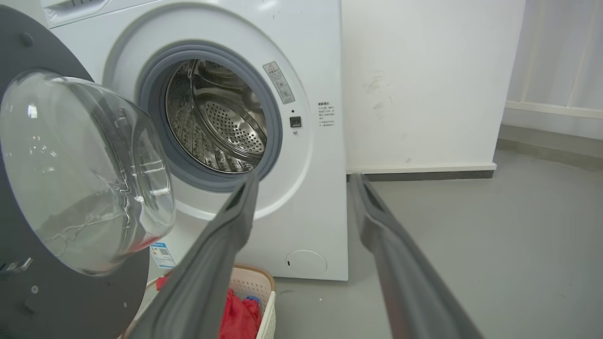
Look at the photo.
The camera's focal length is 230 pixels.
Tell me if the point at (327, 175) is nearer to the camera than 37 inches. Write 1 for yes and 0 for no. 1
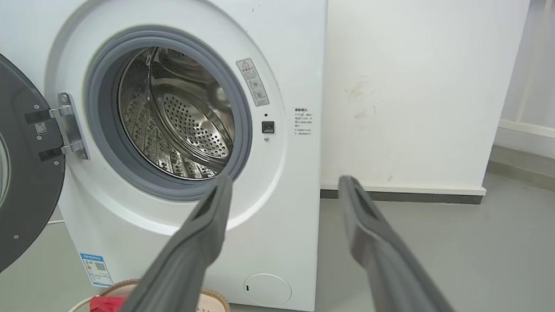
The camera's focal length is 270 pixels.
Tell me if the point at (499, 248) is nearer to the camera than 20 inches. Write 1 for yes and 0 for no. 0
